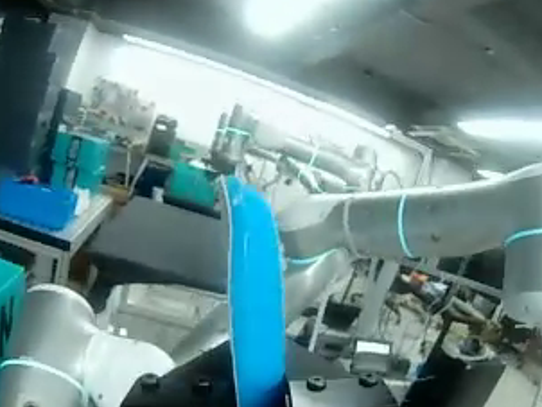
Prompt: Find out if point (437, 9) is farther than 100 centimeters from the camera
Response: yes

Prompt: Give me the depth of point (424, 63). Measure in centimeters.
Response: 290.9 centimeters

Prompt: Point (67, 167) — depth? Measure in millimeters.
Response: 1535 millimeters

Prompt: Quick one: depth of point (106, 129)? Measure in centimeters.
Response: 378.9 centimeters

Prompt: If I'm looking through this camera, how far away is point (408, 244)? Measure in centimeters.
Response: 48.6 centimeters

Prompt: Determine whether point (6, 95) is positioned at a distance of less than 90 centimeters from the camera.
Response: no

